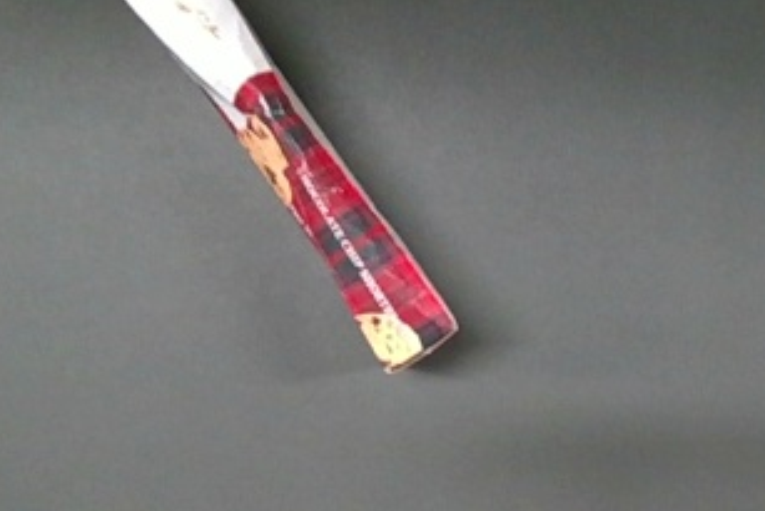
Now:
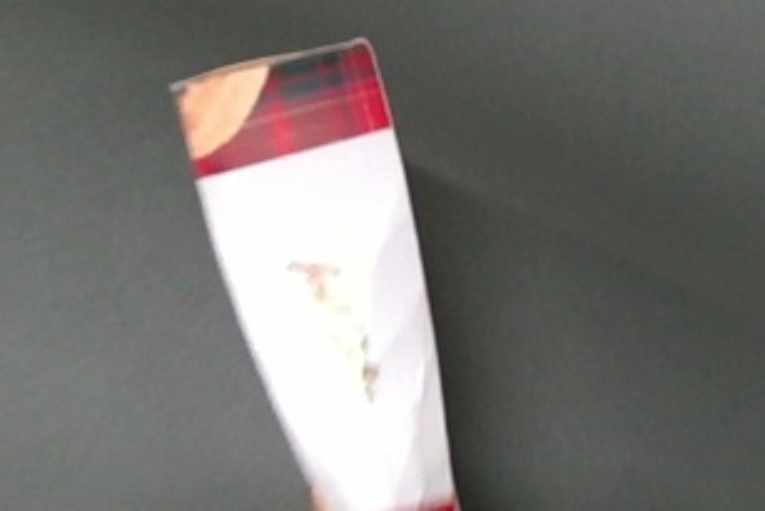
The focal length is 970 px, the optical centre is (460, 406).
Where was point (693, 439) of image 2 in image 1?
[403, 22]
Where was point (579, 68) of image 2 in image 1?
out of view
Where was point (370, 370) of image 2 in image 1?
[213, 28]
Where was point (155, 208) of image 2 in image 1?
[95, 22]
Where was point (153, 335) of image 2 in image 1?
[123, 87]
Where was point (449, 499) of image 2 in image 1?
[269, 67]
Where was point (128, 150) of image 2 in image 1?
out of view
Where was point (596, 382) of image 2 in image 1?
[344, 14]
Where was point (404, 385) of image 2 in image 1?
[227, 25]
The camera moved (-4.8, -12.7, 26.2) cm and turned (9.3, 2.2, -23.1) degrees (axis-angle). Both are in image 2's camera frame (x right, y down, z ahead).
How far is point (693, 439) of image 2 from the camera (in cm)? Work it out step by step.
Match in image 1: (403, 22)
Lens distortion: small
Without the rotation = (403, 22) rotated by (-9.3, -2.2, 23.1) degrees = (488, 191)
Shift in y = 191 - 439 = -248 px
Pixels from centre = 191 - 406 = -215 px
Depth = (focal length · move down - pixels from centre · move ahead) / shift = (970 · (-12.7) - (-215) · 26.2) / (-248) = (-12319 - (-5633)) / (-248) = -6686 / (-248) = 27.0 cm
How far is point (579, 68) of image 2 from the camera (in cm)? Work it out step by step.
Match in image 1: out of view, so can't triangulate
Estimated depth ≈ 26.6 cm
